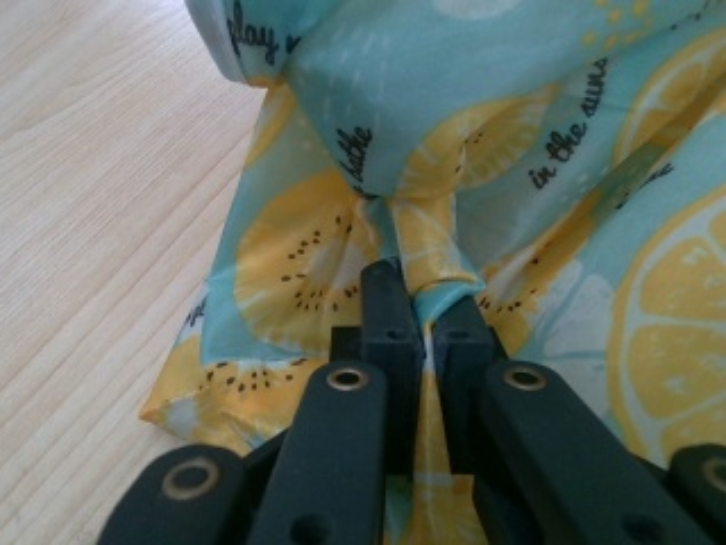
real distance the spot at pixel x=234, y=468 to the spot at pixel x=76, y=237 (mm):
154
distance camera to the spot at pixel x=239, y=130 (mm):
183
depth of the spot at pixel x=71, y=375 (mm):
153
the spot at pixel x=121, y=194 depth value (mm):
183
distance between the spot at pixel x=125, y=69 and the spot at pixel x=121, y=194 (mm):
72
